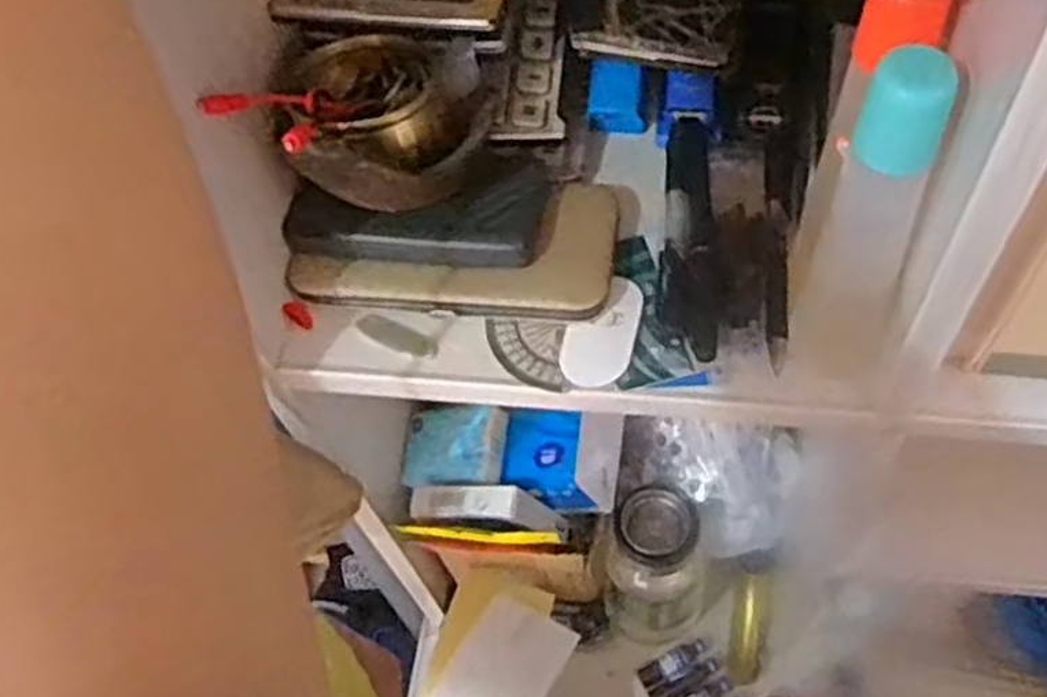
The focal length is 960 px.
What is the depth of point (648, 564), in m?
0.767
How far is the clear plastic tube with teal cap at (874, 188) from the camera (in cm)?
39.0
